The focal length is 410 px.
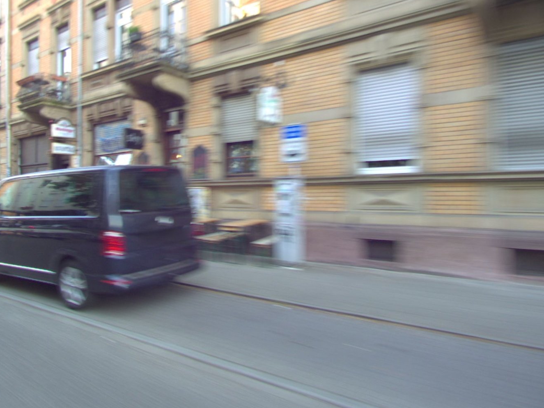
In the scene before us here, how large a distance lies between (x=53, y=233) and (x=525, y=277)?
6864mm

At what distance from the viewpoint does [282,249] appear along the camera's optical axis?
28.8ft

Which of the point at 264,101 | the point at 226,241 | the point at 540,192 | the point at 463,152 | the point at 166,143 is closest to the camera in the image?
the point at 540,192

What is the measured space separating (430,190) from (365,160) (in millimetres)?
1328

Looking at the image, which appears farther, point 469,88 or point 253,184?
point 253,184

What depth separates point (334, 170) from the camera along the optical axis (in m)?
8.37

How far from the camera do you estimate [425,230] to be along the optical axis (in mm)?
7419

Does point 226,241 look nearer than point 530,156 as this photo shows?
No

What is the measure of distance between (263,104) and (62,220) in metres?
5.31

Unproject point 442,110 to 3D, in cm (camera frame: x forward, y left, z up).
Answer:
(733, -286, 155)

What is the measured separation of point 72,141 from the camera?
1304cm

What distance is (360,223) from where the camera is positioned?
316 inches

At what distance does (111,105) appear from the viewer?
39.5ft

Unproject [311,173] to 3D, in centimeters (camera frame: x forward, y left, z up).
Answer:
(851, -78, 60)

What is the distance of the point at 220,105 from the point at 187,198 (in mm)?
4679

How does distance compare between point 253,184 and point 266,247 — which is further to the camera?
point 253,184

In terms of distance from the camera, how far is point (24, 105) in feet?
42.1

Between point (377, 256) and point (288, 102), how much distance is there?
141 inches

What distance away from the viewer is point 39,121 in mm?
13578

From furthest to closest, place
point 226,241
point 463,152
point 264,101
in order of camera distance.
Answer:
point 226,241 > point 264,101 > point 463,152

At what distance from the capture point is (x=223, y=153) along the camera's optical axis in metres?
10.1

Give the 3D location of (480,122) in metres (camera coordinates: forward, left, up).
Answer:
(7.07, -3.32, 1.29)

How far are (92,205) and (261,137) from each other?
196 inches
